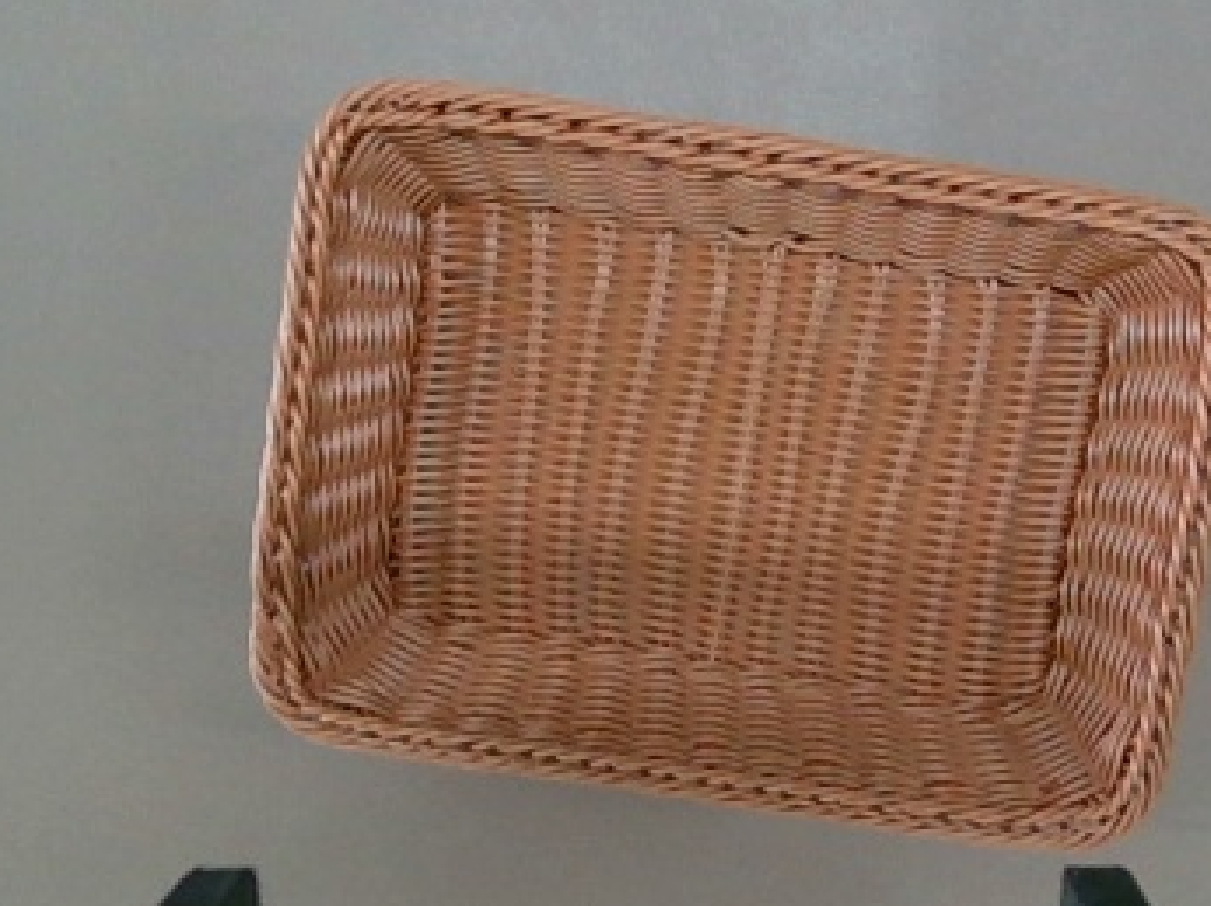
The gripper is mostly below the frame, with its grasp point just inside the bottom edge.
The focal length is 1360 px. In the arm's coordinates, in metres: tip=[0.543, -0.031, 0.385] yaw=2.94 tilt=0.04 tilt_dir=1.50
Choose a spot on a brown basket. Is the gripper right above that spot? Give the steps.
Brown basket: pixel (719, 459)
Where the gripper would land: (720, 414)
Gap right in the image ≈ -0.001 m
Gap up in the image ≈ -0.020 m
Image right, in the arm's axes = (cos(yaw), sin(yaw)) = (cos(2.94), sin(2.94)) = (-0.980, 0.200)
Image up, in the arm's axes = (-sin(yaw), cos(yaw)) = (-0.200, -0.980)
Move = gap right × image right + gap up × image up = -0.001 × (-0.980, 0.200) + (-0.020) × (-0.200, -0.980) = (0.005, 0.019) m
Target = tip + move = (0.543, -0.031) + (0.005, 0.019) = (0.548, -0.012) m
Length of the move = √(0.005² + 0.019²) = 0.01965 m
Lined up (within 0.02 m)? 0.01965 < 0.02, so yes
